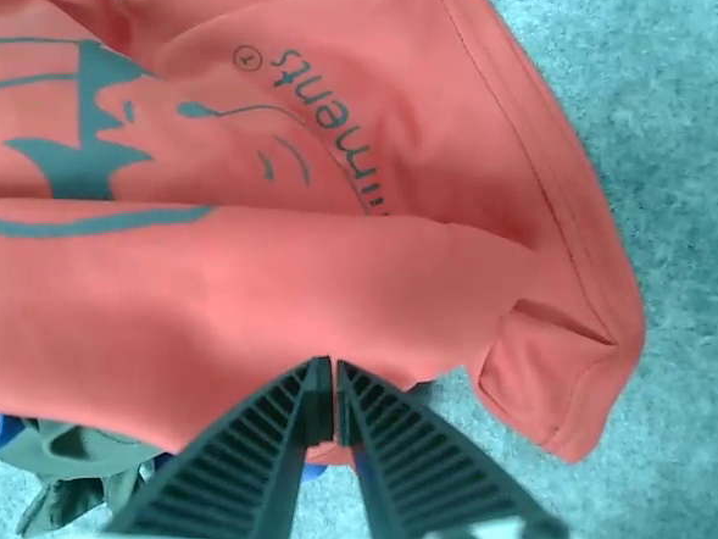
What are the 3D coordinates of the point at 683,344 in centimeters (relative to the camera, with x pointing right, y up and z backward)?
(13.0, -3.0, -22.5)

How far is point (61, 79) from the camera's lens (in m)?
0.156

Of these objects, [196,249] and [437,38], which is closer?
[196,249]

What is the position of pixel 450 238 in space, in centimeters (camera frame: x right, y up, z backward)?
(2.8, 1.0, -17.3)

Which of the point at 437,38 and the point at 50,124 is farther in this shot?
the point at 437,38

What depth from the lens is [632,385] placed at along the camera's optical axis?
227 millimetres

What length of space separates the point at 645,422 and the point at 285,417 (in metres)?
0.182

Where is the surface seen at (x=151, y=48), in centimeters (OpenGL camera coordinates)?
(-8.3, 8.9, -22.4)

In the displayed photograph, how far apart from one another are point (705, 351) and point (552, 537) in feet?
0.606

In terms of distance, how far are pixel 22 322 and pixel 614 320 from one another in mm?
192

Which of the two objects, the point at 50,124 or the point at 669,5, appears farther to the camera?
the point at 669,5

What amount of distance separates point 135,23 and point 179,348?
0.155 meters

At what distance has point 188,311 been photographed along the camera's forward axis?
0.455ft

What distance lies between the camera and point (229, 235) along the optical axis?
14.0 centimetres

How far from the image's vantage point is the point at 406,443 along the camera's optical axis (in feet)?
0.322

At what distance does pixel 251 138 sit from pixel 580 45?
14.2cm

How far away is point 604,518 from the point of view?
0.232 meters

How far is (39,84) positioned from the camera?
0.154 meters

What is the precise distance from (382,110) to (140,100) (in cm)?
9.5

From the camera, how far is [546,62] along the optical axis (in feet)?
0.734

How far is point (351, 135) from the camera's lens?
0.217 metres
